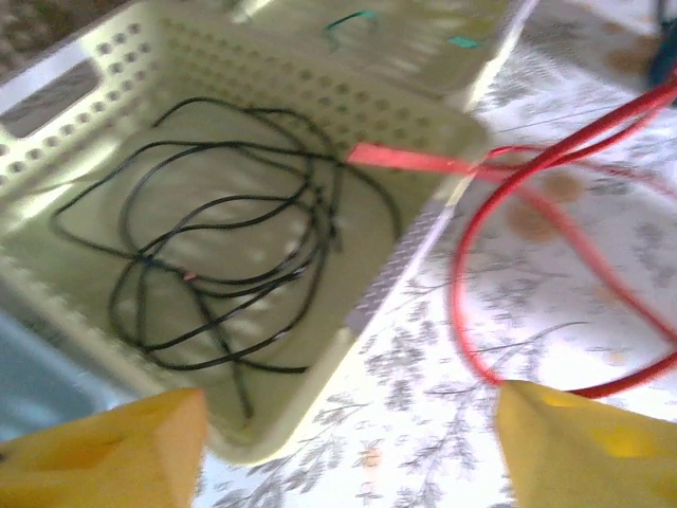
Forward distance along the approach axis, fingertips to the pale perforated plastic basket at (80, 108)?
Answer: approx. 256 mm
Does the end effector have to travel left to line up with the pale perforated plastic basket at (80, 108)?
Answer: yes
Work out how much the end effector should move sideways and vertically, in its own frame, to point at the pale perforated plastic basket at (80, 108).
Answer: 200 mm left, 37 mm up
